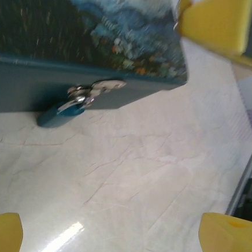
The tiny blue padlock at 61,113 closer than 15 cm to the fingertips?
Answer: Yes
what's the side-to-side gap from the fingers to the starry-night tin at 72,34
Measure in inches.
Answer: 0.7 in left, more or less.
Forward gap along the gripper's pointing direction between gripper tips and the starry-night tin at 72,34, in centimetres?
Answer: Something like 4.2 cm.
